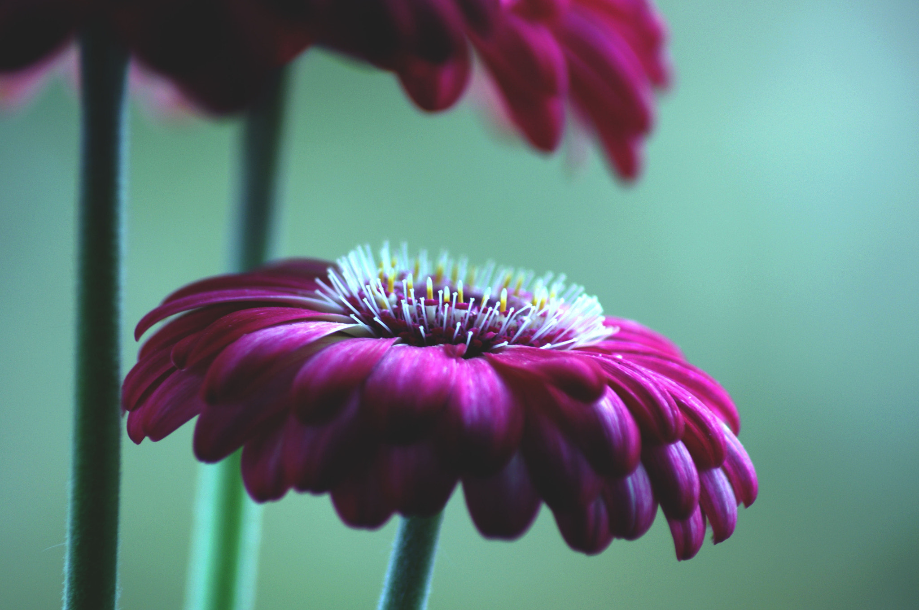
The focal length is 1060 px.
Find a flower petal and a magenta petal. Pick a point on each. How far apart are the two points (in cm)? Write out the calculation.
Flower petal: at (240, 329), depth ≈ 13.0 cm
Magenta petal: at (226, 299), depth ≈ 13.9 cm
Difference across the image ≈ 0.5 cm
Depth difference = 13.9 − 13.0 = 0.9 cm
Total distance = √(difference across the image² + depth difference²) = √(0.5² + 0.9²) = 1.0 cm
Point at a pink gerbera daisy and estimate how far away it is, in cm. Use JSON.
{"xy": [444, 397], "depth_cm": 11.9}
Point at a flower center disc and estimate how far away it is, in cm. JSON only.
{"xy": [462, 301], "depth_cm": 16.1}
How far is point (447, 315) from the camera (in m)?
0.151
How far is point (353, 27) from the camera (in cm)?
12.1
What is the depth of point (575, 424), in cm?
12.1
